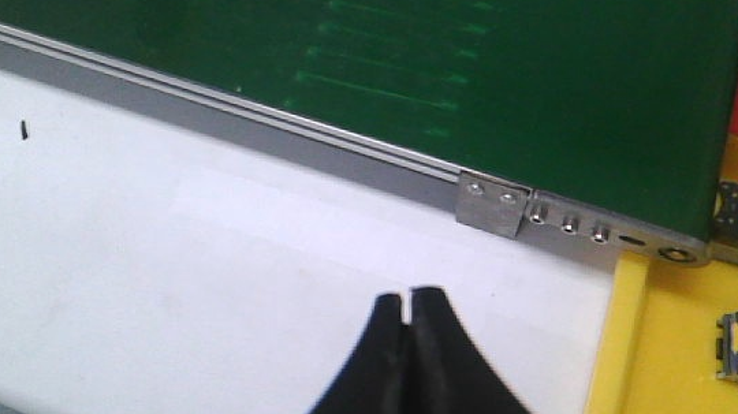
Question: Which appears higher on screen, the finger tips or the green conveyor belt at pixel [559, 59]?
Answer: The green conveyor belt at pixel [559, 59] is higher in the shot.

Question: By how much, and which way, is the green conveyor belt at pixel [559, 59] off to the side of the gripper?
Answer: From here, 7.0 centimeters to the right.

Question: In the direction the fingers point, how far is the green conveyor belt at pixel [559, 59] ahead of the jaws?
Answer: Close to 22.5 centimeters.

